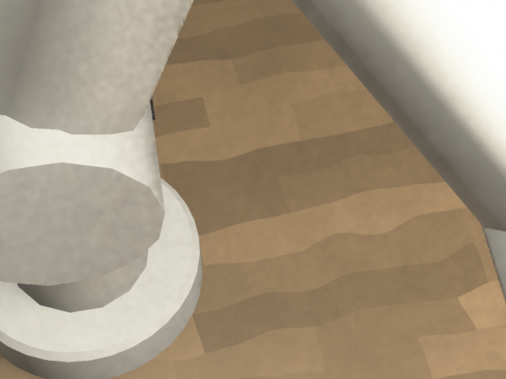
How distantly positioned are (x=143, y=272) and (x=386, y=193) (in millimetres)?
171

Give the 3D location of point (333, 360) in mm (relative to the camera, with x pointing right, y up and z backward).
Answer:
(47, -101, -712)

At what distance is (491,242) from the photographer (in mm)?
421

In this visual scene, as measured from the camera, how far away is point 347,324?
2.378 ft

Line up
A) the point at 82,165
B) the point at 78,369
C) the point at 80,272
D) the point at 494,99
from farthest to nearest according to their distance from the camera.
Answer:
1. the point at 78,369
2. the point at 80,272
3. the point at 82,165
4. the point at 494,99

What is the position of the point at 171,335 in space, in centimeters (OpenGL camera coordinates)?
(-4.8, -8.6, -71.0)

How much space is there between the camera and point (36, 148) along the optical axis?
1.808ft

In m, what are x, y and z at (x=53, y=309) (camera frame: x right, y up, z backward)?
(-0.115, -0.069, -0.696)

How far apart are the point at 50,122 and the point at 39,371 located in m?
0.202

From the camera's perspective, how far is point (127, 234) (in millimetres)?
603

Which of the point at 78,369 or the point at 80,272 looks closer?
the point at 80,272

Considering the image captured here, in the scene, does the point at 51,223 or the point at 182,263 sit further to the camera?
the point at 182,263

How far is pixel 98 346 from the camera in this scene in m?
0.682

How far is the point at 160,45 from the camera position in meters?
0.532

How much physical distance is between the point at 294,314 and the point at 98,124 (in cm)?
22.4

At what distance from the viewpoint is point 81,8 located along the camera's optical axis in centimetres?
49.7

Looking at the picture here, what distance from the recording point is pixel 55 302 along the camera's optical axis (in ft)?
2.257

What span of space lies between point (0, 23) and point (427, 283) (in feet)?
1.069

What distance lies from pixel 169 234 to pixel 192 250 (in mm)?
18

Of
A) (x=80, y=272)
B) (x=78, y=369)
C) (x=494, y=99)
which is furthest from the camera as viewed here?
(x=78, y=369)

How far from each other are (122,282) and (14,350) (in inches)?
2.85

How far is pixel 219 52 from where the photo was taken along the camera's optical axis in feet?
2.780
